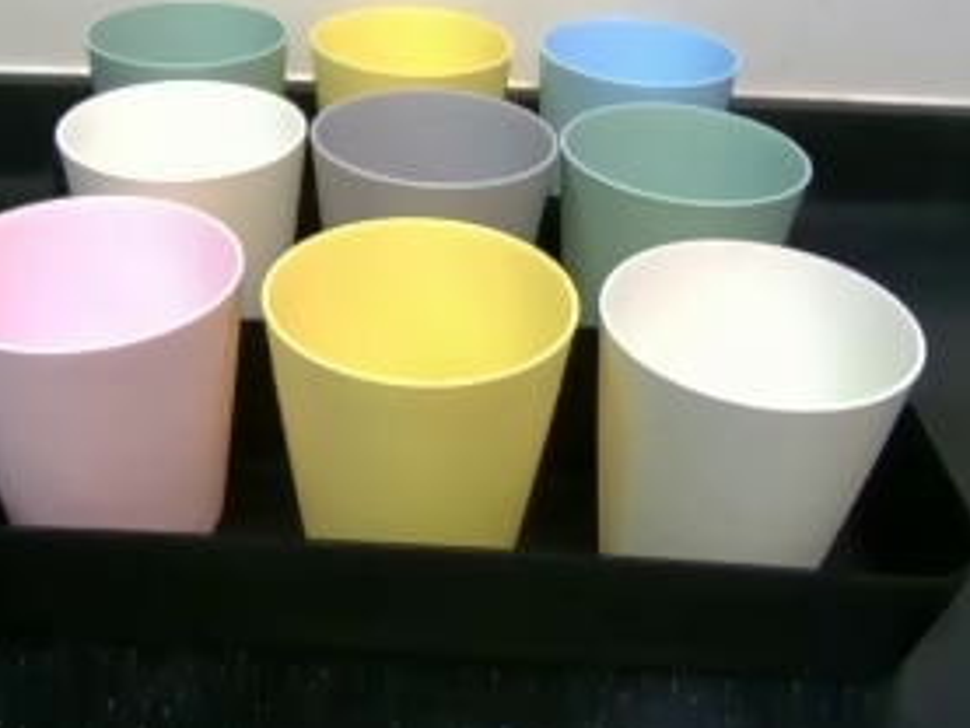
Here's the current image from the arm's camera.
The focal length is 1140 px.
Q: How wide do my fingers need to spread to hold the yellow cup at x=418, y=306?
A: 6.5cm.
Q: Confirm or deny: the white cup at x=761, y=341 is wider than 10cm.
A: No.
